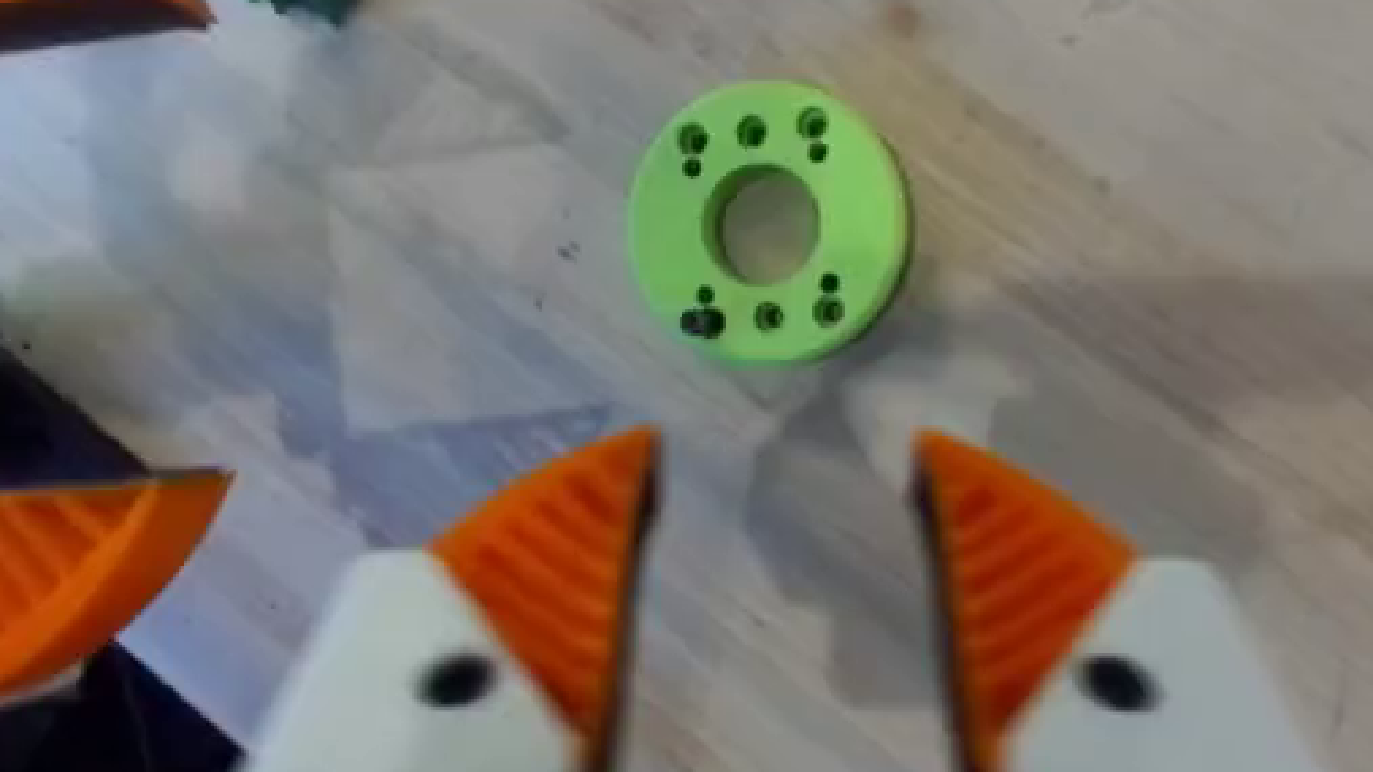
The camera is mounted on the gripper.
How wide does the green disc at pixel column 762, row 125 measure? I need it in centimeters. My estimate is 9 cm.
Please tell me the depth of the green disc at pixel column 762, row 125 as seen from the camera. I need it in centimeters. It's 31 cm away.
